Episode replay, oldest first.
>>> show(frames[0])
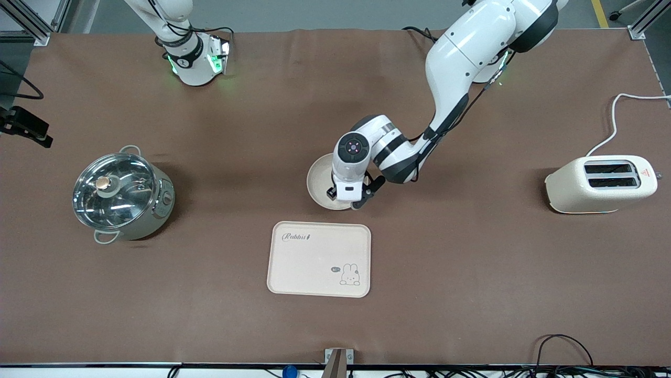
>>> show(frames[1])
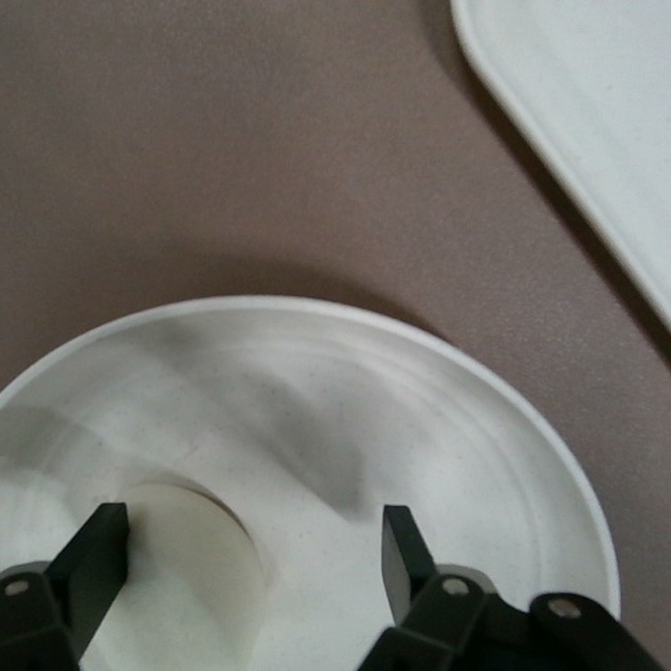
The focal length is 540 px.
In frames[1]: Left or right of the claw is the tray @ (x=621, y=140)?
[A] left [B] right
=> [B] right
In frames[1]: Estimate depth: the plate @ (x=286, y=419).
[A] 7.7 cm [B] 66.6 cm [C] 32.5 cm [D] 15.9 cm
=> [D] 15.9 cm
